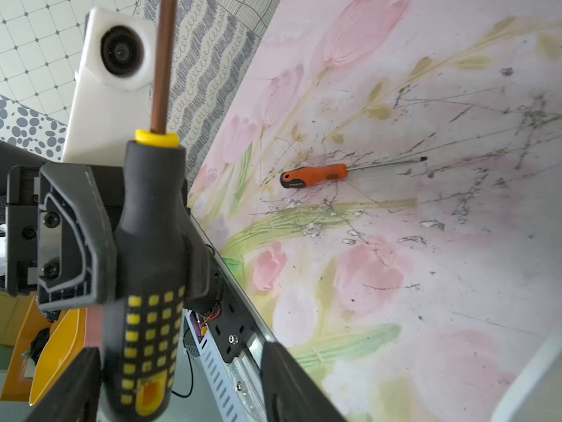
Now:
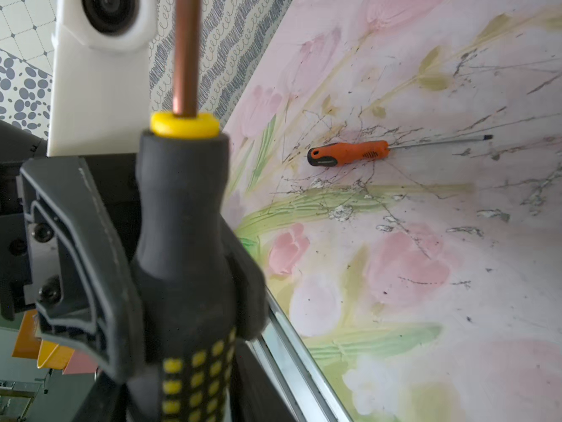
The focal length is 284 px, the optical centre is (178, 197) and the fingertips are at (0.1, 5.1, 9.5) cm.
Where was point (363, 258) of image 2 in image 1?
[333, 270]
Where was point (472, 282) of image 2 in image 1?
[420, 284]
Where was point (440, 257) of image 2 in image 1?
[394, 264]
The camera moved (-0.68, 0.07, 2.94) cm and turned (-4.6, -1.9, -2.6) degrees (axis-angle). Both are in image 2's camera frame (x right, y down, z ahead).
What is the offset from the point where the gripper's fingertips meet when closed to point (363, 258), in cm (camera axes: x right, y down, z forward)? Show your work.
In image 1: (333, 270)
Lens distortion: small
Without the rotation = (333, 270) rotated by (4.6, 1.9, 2.6) degrees = (339, 254)
Shift in x = 339 - 363 = -24 px
Pixels from centre = 339 - 178 = 161 px
Depth = (focal length * move right - pixels from centre * move ahead) / shift = (284 * (-0.68) - 161 * 2.94) / (-24) = (-193.12 - 473.34) / (-24) = -666.46 / (-24) = 27.8 cm
Right of the camera: about 18.2 cm
Down from the camera: about 5.6 cm
Offset = (right, down, depth) - fingertips = (18.2, 5.6, 27.8) - (0.1, 5.1, 9.5) = (18.1, 0.5, 18.3) cm
If I closed now, would that point be between the fingertips? no
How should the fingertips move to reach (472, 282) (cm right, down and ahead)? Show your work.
In image 1: (420, 284)
Lens distortion: small
Without the rotation = (420, 284) rotated by (4.6, 1.9, 2.6) degrees = (427, 273)
Shift in x = 427 - 472 = -45 px
Pixels from centre = 427 - 178 = 249 px
Depth = (focal length * move right - pixels from centre * move ahead) / shift = (284 * (-0.68) - 249 * 2.94) / (-45) = (-193.12 - 732.06) / (-45) = -925.18 / (-45) = 20.6 cm
Right of the camera: about 21.4 cm
Down from the camera: about 5.8 cm
Offset = (right, down, depth) - fingertips = (21.4, 5.8, 20.6) - (0.1, 5.1, 9.5) = (21.3, 0.7, 11.1) cm
If I closed now, would that point be between the fingertips? no
